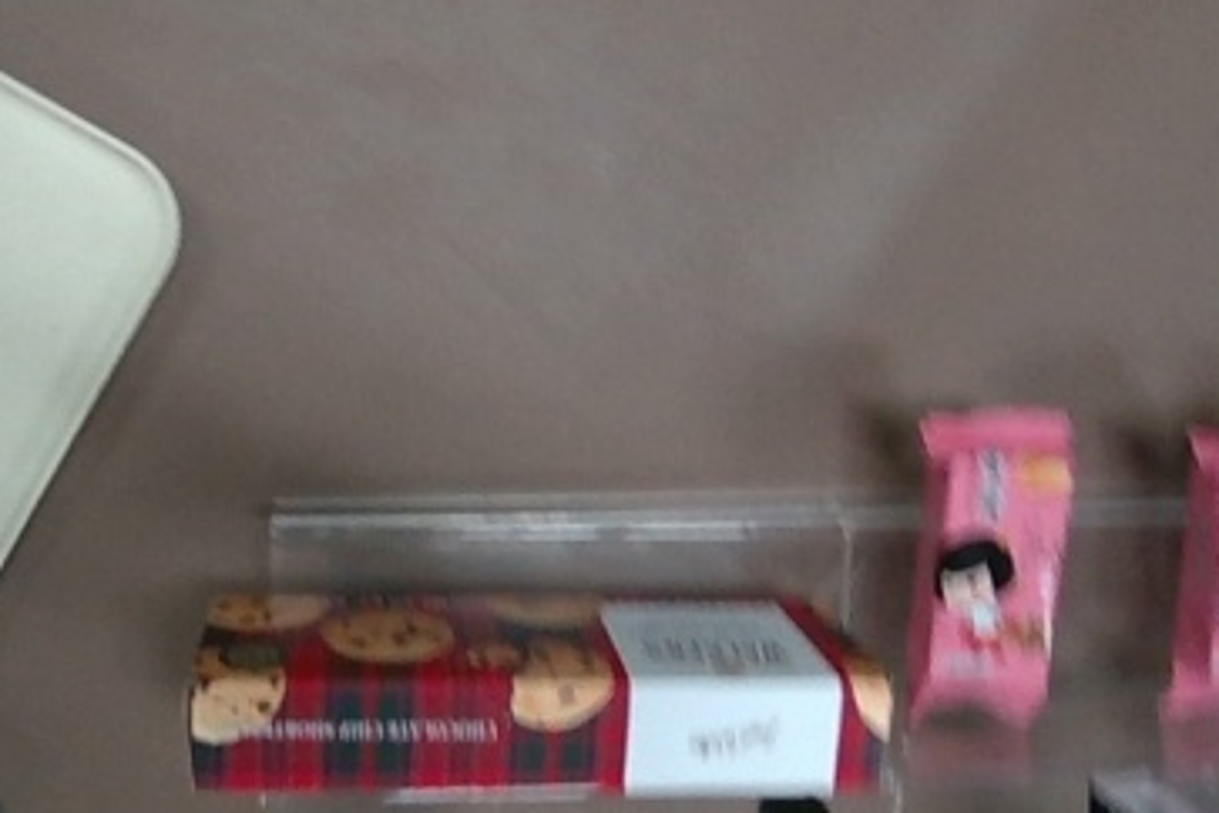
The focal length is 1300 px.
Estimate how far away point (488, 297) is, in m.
0.522
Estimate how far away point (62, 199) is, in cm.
50.0
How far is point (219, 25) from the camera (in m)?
0.499
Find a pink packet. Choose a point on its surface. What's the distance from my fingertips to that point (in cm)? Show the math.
Where the fingertips would meet: at (393, 812), depth ≈ 15.5 cm
Pink packet: at (1002, 465), depth ≈ 48.3 cm
Forward = object depth - fingertip depth = 48.3 - 15.5 = 32.8 cm
Right of the fingertips ≈ 20.7 cm
Down from the fingertips ≈ -1.7 cm
Distance = √(forward² + right² + down²) = √(32.8² + 20.7² + (-1.7)²) = 38.8 cm
